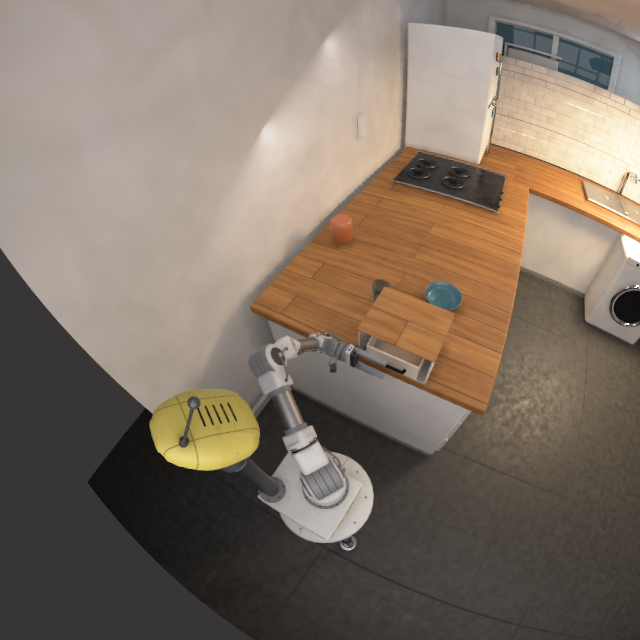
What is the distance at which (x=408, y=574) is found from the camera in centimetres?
142.2

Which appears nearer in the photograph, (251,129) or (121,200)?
(121,200)

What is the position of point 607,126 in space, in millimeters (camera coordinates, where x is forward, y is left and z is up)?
(1843, -2715, 1827)

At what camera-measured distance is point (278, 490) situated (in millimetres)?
928

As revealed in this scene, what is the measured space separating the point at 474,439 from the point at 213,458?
77.14 inches

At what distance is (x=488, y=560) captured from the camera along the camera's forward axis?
1389mm

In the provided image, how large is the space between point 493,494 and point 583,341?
1.654 m

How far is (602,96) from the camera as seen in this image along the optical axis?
167.9 centimetres

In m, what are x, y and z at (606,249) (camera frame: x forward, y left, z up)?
(2.076, -2.544, 0.626)

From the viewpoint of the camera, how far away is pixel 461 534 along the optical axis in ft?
5.012

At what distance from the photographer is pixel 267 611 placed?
1330mm

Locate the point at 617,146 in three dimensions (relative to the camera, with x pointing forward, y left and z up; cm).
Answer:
(189.8, -286.7, 167.2)

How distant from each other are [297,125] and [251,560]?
2.417m

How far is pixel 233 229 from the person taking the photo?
1390 mm

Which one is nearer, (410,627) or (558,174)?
(410,627)

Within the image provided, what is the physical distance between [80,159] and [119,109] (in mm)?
192

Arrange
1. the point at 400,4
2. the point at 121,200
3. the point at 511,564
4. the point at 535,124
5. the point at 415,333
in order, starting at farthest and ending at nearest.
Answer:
the point at 535,124, the point at 400,4, the point at 511,564, the point at 415,333, the point at 121,200

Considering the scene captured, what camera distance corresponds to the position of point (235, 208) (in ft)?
4.414

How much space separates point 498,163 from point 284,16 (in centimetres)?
231.1

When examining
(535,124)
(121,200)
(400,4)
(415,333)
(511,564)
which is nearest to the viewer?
(121,200)

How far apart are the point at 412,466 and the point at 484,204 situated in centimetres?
180.8

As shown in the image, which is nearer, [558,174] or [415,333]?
[415,333]

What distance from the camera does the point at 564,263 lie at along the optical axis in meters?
2.456
